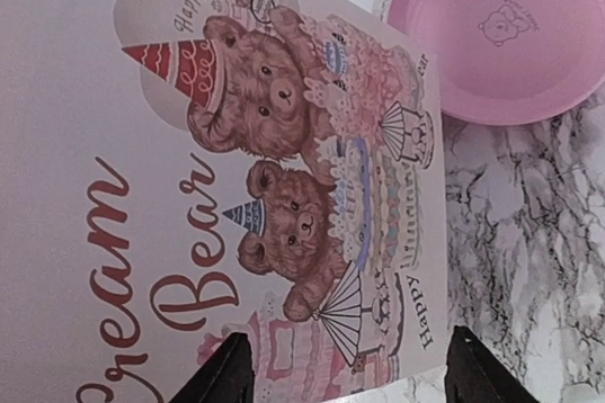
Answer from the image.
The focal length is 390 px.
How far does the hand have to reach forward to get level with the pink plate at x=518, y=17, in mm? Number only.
248
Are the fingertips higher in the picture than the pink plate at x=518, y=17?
no
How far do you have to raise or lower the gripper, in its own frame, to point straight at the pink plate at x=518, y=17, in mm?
65 up
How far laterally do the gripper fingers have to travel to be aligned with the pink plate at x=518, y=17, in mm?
145 to the right
